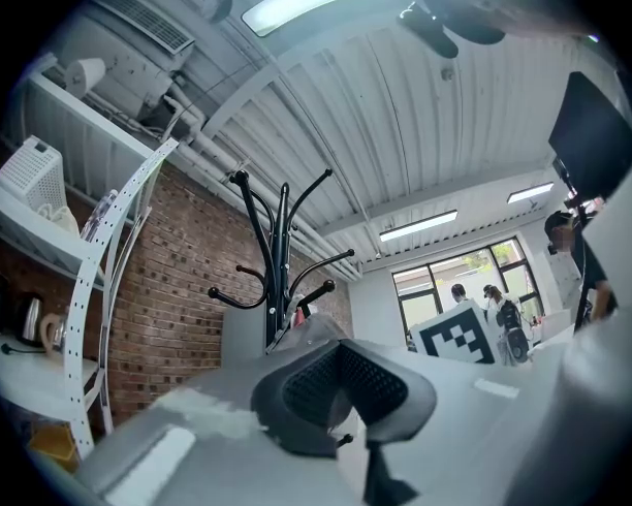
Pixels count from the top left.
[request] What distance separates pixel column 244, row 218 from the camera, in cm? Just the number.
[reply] 160.7
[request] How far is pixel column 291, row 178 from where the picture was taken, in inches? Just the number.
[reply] 65.9
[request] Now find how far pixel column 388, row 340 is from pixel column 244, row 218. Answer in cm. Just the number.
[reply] 346.6
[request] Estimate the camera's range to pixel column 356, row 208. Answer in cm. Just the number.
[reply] 210.5
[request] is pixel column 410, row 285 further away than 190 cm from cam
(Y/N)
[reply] Y.
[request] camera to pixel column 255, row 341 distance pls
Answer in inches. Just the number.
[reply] 30.0
